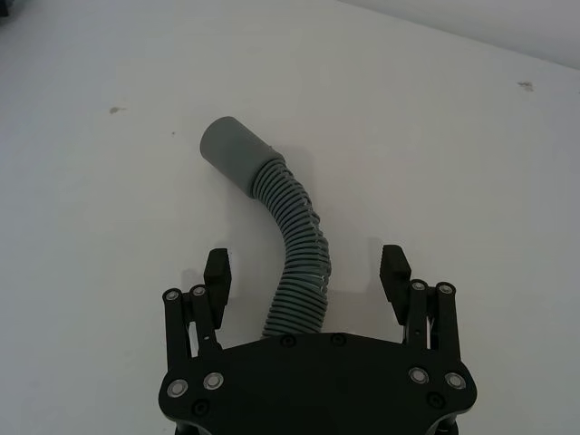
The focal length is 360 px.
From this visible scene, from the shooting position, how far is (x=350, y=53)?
0.26m

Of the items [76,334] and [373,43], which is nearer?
[76,334]

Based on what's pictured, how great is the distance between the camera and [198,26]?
26.4cm

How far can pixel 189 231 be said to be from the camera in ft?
0.66

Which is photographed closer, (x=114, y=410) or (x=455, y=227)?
(x=114, y=410)

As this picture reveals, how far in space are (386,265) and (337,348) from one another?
2.69 inches

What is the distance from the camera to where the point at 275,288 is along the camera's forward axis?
19.0cm

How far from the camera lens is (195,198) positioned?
20.9 cm

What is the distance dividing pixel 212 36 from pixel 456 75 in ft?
0.59

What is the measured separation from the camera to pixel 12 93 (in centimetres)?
23.3

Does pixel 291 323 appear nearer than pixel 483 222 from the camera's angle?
Yes

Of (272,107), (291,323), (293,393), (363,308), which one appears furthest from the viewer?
(272,107)

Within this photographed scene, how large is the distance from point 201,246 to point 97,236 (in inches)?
2.33

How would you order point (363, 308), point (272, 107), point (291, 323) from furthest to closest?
point (272, 107) → point (363, 308) → point (291, 323)

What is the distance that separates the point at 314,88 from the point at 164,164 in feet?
0.37

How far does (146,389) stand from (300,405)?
109 mm

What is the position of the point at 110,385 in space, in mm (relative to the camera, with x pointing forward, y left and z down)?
(170, 87, 81)

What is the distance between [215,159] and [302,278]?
81mm

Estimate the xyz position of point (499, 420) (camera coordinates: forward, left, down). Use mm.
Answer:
(168, -99, 97)

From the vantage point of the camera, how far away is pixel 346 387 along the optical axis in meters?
0.10

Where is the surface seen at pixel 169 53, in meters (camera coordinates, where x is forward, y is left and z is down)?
(0.251, 0.087, -0.116)

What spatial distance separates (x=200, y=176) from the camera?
21.5 centimetres

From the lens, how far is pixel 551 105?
0.25 metres
